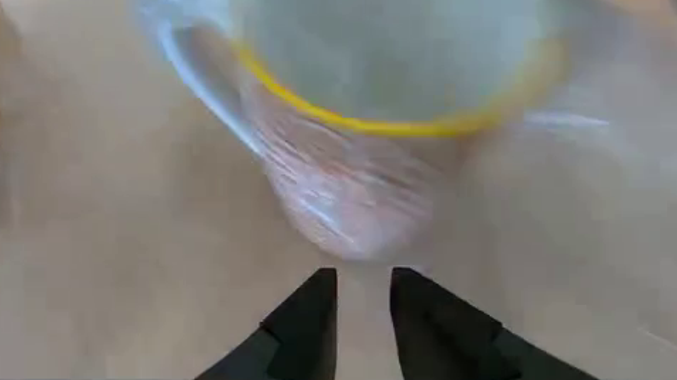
Give the depth of pixel 224,298 relative to the camera. In centimeters, please. Roughly is fine.
=> 20 cm
Please tell me the depth of pixel 240,196 as seen from the camera. In centimeters, please. Roughly is fine.
=> 23 cm
What's the camera's distance to pixel 576,294? In centimeters, please. Roughly is fine.
=> 21 cm
Depth estimate for pixel 132,34, please. In centimeters, please. Roughly is fine.
=> 28 cm
Taking 30 cm as the threshold, is pixel 240,316 beyond it from the camera?
=> No
Pixel 9,189 closer than 10 cm to the lens?
=> No
How long would a straight line from pixel 608,350 to pixel 240,316 be? In centimeters, please. Roughly is fine.
=> 16 cm
depth from camera for pixel 608,350
In centimeters, please. Roughly is fine.
=> 20 cm
